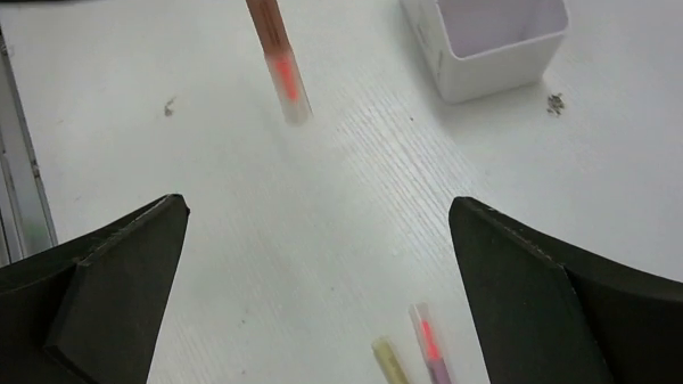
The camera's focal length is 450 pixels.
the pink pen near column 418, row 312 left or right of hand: right
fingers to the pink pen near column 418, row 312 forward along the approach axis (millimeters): 39
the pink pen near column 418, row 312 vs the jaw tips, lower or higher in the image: lower
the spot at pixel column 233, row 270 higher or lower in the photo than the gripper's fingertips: lower
